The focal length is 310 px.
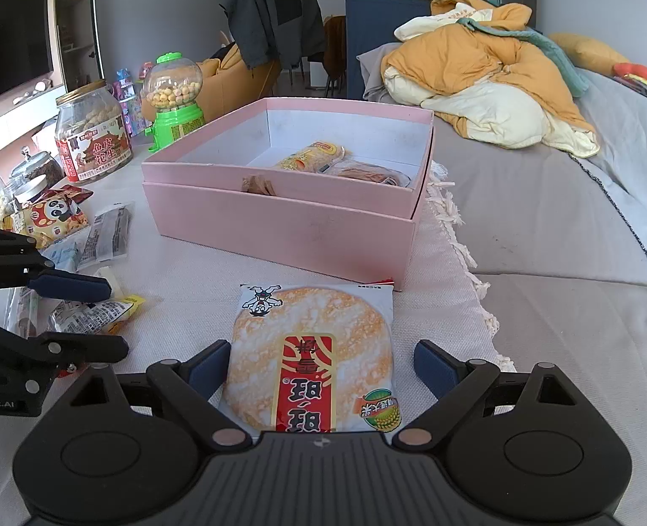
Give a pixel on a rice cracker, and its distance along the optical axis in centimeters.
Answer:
[313, 356], 12.3 centimeters

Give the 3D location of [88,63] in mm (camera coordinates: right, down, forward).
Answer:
(-1857, -1600, 1584)

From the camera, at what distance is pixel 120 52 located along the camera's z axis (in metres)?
2.033

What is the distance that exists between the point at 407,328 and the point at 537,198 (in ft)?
1.479

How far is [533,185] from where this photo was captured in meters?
0.473

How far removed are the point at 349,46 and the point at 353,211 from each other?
1.480 meters

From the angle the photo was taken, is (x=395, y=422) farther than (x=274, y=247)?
No

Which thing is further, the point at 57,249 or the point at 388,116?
the point at 388,116

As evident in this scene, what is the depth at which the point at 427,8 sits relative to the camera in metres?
1.055

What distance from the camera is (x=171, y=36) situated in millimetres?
2585

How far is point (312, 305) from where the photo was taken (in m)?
0.143

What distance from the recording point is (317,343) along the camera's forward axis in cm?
12.8

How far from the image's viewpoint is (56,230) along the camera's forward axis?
0.237 metres

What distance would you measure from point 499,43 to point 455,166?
661 mm

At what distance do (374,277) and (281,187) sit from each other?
75 millimetres

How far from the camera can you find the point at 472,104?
633 mm

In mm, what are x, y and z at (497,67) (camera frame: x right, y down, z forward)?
(503, -568, 682)
